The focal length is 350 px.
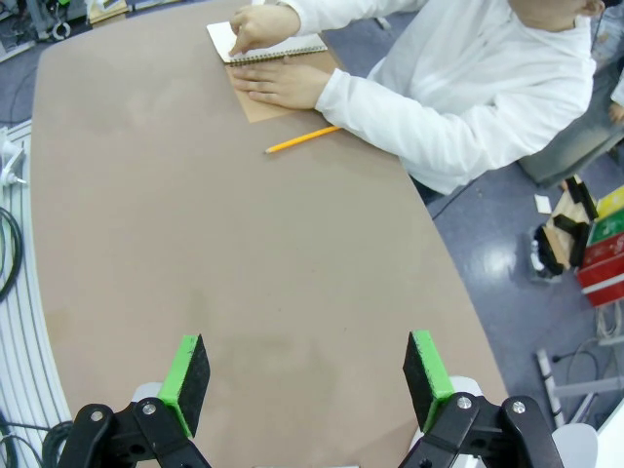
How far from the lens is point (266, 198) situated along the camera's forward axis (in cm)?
49.9

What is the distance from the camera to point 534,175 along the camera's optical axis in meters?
1.859

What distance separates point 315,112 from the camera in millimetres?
570

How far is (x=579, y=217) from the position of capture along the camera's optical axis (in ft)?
6.163

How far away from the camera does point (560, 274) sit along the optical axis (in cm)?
156.7

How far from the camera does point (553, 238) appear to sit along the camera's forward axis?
5.297 ft

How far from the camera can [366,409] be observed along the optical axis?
428 mm

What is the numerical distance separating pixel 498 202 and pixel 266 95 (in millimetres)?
1679

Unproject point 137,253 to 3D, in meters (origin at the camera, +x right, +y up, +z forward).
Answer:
(-0.233, -0.014, 0.435)

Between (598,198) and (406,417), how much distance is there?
2741mm

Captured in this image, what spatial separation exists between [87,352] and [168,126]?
0.355 m

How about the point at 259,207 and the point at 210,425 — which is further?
the point at 259,207

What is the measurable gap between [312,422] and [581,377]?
2025 mm

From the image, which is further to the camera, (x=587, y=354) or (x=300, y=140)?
(x=587, y=354)

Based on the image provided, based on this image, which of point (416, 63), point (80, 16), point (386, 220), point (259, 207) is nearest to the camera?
point (259, 207)

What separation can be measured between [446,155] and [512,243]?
1.506m

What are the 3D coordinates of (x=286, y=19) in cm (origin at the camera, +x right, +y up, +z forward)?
(-4.0, 34.4, 47.3)

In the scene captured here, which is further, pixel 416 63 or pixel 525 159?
pixel 525 159

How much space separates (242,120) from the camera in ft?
1.762

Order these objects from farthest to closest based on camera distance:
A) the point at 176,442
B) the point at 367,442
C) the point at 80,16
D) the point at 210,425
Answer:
the point at 80,16, the point at 367,442, the point at 210,425, the point at 176,442

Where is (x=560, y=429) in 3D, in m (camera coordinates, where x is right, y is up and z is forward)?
(0.292, -0.221, 0.300)

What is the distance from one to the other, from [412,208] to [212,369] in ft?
1.245

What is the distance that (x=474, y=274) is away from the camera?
5.253ft
